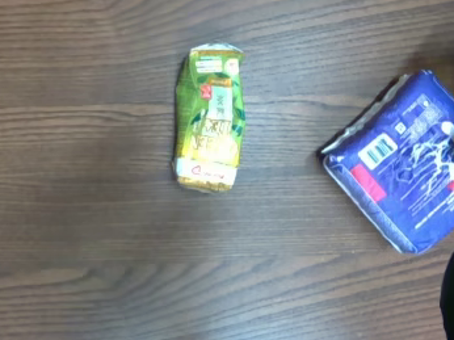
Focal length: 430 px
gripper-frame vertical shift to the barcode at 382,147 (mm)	115 down
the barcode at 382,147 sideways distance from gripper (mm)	155 to the right
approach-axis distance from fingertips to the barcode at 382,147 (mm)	262
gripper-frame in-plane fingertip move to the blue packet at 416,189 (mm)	186 to the right and 148 down
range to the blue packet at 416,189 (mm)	380
